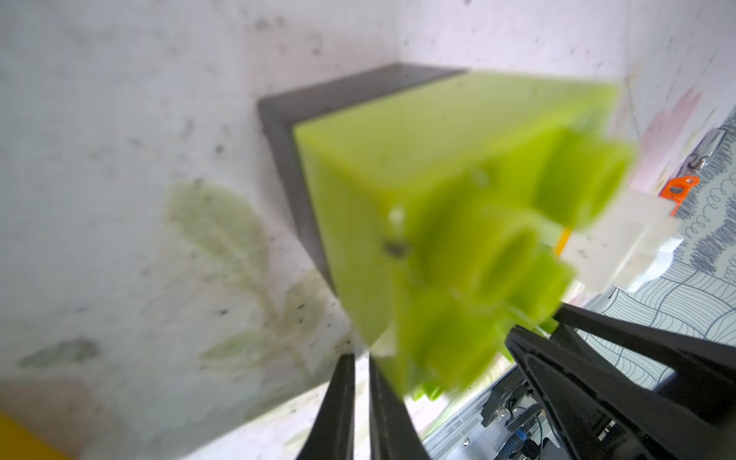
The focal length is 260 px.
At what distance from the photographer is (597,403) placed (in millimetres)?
115

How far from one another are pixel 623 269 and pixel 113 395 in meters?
0.163

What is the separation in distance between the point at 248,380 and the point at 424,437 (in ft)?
0.652

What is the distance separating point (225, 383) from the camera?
0.068m

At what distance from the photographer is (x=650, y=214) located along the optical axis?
8.8cm

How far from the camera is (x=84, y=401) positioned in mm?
51

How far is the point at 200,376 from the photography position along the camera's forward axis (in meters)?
0.063

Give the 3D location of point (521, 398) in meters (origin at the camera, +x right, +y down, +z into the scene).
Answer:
(0.187, 0.192, 0.302)

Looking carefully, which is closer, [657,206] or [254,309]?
[254,309]

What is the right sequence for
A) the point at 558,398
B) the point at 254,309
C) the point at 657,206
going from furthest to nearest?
the point at 558,398
the point at 657,206
the point at 254,309

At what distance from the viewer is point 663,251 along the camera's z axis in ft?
0.334

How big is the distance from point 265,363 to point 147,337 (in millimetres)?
31

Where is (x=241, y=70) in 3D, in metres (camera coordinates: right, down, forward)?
(-0.019, -0.023, 0.041)

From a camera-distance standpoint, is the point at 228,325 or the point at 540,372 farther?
the point at 540,372

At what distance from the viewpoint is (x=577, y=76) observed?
0.092 m

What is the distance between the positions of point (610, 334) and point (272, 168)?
0.644ft

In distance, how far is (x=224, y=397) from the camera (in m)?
0.070

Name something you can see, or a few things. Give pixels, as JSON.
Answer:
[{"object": "blurred green brick", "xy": [438, 219]}]
